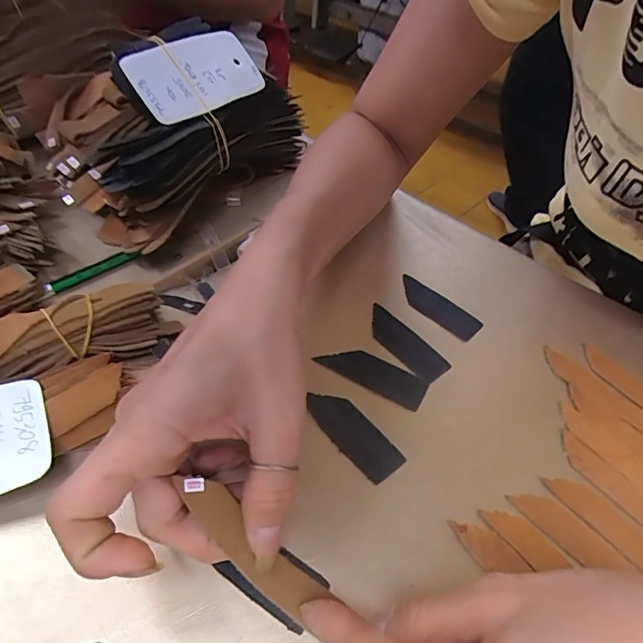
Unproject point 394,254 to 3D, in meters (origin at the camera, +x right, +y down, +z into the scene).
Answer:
(0.057, -0.052, 0.357)

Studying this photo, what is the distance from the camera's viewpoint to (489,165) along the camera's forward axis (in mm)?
1673

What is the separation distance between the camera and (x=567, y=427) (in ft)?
0.84

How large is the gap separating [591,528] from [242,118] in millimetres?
347

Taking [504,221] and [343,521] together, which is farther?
[504,221]

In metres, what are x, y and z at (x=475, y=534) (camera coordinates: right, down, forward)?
(0.071, 0.099, 0.210)

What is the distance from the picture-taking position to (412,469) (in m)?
0.23

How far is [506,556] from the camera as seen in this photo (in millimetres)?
203

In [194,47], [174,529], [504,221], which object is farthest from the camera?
[504,221]

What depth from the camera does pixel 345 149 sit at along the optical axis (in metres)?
0.31

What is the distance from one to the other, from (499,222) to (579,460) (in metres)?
1.70

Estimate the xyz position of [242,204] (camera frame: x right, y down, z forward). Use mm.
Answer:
(-64, -95, 370)

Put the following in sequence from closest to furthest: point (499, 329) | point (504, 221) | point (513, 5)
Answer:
point (513, 5) < point (499, 329) < point (504, 221)

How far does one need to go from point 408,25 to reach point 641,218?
18.0 centimetres

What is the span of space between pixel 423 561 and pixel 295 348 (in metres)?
0.11

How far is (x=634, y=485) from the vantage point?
9.14 inches

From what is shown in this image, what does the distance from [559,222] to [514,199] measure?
4.192ft

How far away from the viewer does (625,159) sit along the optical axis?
233 millimetres

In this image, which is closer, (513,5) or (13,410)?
(13,410)

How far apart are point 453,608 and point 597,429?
153 mm

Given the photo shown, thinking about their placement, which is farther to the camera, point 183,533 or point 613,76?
point 613,76

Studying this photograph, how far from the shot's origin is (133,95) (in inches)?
13.35

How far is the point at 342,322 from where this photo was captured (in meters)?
0.29
